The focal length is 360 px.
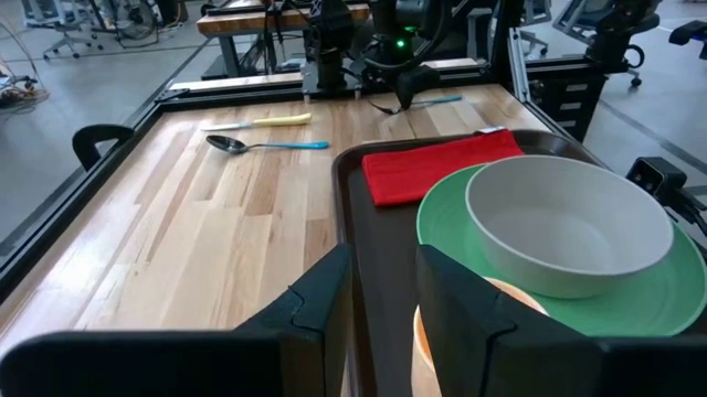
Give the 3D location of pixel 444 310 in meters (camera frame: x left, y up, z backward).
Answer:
(-0.020, -0.024, -0.080)

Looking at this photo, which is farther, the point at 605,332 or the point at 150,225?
the point at 150,225

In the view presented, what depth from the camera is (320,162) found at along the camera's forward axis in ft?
1.86

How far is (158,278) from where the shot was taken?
394 mm

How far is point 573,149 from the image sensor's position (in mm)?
516

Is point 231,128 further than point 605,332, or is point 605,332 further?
point 231,128

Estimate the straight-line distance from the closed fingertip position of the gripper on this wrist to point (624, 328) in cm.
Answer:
29.2

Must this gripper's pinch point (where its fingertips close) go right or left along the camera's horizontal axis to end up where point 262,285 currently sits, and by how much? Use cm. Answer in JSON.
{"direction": "left", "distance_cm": 10.9}

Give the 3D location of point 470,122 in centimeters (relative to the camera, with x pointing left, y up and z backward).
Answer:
(-20.4, 14.0, -63.9)

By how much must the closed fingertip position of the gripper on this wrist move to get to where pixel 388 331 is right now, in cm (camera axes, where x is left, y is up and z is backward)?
(-1.9, -9.9, -21.4)

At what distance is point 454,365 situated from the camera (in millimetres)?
75

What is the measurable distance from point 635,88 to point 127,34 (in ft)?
18.68

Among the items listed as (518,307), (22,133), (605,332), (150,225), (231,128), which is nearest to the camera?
(518,307)

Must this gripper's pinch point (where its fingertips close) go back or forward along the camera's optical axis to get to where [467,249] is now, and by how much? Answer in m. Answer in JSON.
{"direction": "forward", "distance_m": 0.280}

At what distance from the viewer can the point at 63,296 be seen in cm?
38.1

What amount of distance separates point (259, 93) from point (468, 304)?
796 millimetres

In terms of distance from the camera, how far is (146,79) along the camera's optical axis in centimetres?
357.5

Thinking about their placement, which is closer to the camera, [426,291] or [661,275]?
[426,291]

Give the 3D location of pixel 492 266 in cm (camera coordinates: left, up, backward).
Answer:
(-13.6, -6.5, -35.5)

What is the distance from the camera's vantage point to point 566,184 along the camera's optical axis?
391 mm

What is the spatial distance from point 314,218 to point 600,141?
7.383ft

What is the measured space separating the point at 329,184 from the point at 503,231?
240 mm

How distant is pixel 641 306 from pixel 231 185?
0.50 meters

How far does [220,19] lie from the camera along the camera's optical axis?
1.57 metres

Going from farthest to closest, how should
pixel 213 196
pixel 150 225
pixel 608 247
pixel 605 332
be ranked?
1. pixel 213 196
2. pixel 150 225
3. pixel 608 247
4. pixel 605 332

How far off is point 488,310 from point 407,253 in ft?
1.10

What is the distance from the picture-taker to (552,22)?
9.353 ft
